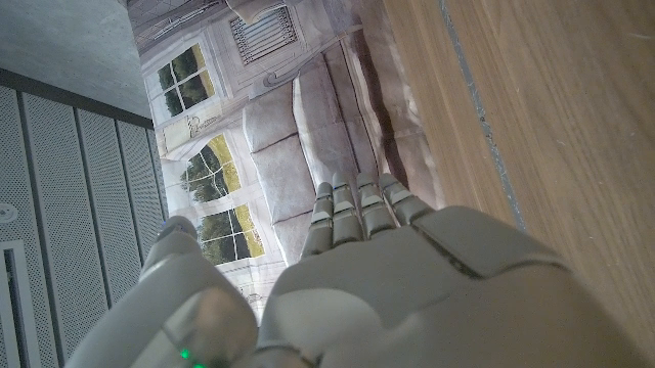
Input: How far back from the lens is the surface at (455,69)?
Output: roughly 0.349 metres
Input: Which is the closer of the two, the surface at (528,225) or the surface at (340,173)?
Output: the surface at (528,225)
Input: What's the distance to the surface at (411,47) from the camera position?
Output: roughly 0.502 metres
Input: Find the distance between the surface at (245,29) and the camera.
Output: roughly 0.720 metres
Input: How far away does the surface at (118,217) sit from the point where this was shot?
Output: roughly 1.217 metres
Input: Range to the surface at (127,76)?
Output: roughly 1.196 metres
